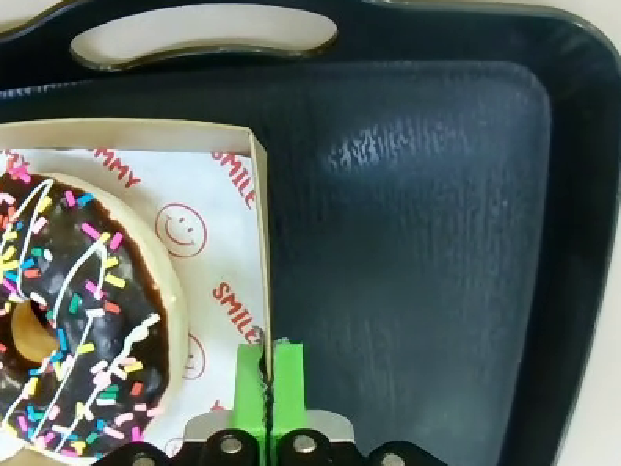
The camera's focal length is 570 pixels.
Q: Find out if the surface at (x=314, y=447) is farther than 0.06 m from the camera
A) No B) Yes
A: B) Yes
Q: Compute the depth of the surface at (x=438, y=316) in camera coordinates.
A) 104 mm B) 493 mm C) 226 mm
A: C) 226 mm
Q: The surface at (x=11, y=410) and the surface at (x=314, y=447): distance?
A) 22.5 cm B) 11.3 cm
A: B) 11.3 cm
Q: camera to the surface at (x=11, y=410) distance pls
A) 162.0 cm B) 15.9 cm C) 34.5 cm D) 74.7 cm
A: B) 15.9 cm
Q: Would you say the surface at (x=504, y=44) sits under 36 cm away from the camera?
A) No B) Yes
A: B) Yes
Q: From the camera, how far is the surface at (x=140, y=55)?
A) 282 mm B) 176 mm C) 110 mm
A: B) 176 mm
